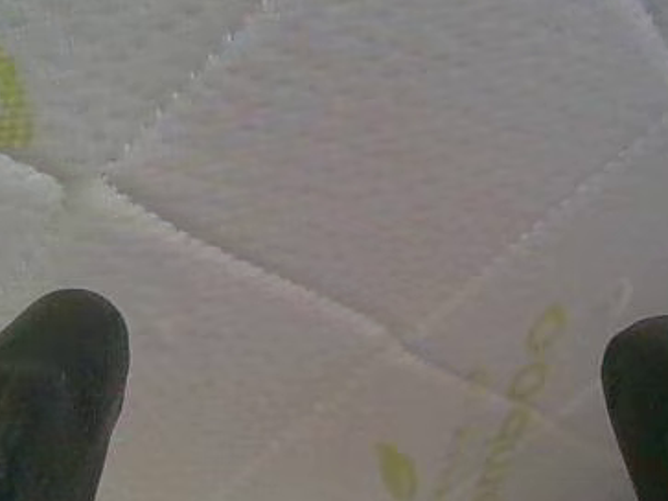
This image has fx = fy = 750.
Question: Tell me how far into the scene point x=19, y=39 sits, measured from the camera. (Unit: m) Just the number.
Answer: 0.127

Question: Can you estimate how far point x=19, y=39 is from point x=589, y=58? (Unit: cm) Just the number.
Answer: 12.3

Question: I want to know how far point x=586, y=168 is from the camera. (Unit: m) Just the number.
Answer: 0.201

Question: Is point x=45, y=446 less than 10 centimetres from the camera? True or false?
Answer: true

